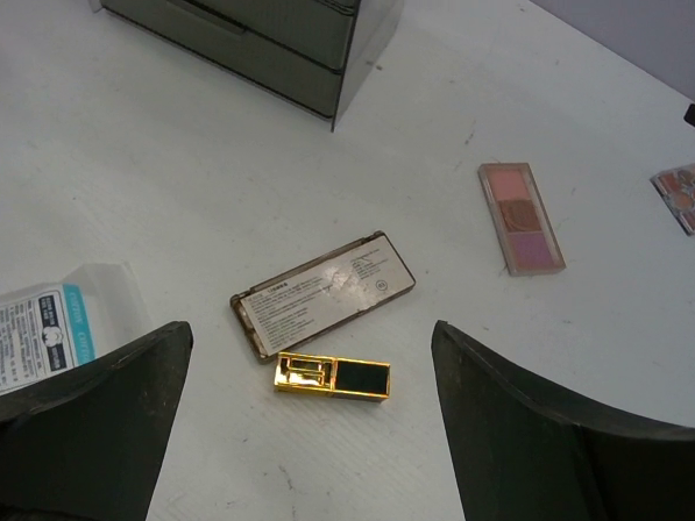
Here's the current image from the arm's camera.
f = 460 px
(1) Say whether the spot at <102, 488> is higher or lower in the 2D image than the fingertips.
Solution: The spot at <102, 488> is lower in the 2D image.
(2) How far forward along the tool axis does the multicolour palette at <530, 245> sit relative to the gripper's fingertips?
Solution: Around 17.9cm to go.
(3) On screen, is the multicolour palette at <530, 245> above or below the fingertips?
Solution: The multicolour palette at <530, 245> appears above the fingertips in the image.
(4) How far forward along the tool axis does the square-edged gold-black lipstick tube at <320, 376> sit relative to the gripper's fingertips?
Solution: Around 5.7cm to go.
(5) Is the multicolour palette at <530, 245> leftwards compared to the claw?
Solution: No.
